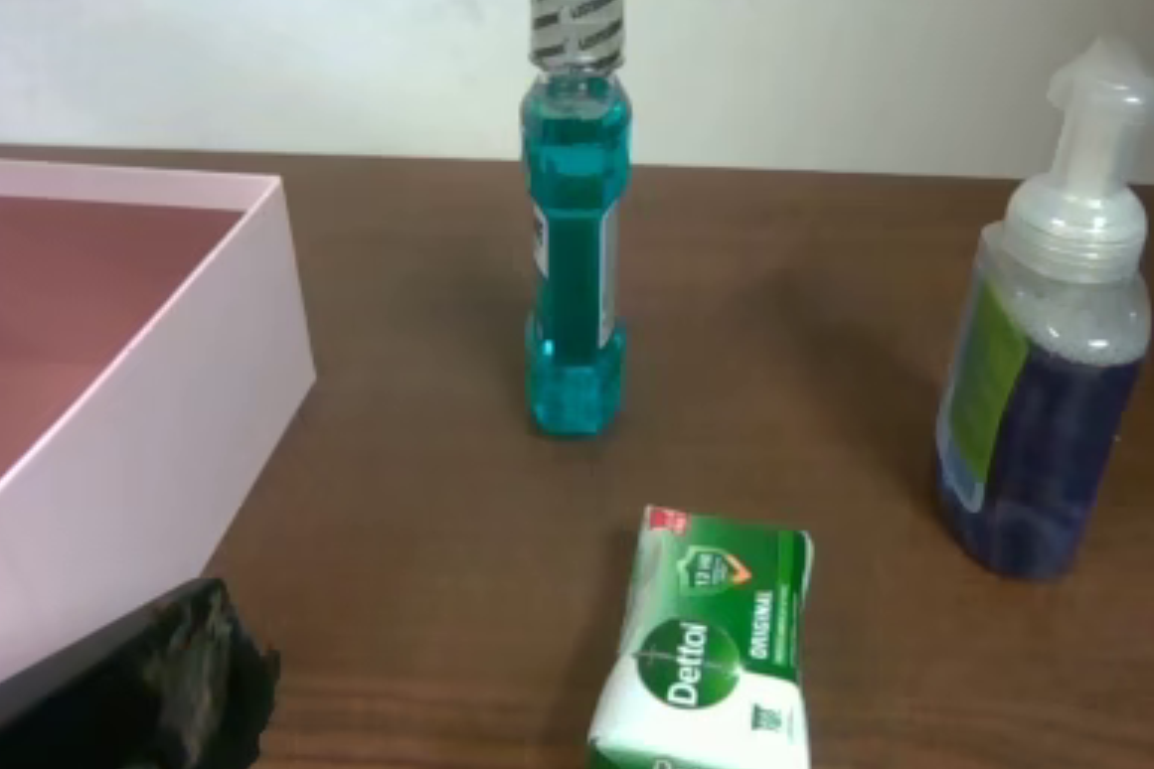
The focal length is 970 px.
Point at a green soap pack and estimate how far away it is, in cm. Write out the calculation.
Location: (699, 728)
Edges: (623, 648), (796, 676)
Size in the image = √((796 - 623)² + (676 - 648)²) = 175 px
Real size ≈ 4.7 cm
Distance = focal length × real size / size in the image = 970 × 4.7 / 175 = 26.1 cm
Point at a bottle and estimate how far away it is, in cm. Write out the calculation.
Location: (1057, 323)
Edges: (972, 286), (1149, 329)
Size in the image = √((1149 - 972)² + (329 - 286)²) = 182 px
Real size ≈ 5.5 cm
Distance = focal length × real size / size in the image = 970 × 5.5 / 182 = 29.3 cm
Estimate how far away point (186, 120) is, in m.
0.602
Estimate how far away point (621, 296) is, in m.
0.486
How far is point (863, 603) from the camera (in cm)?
32.1
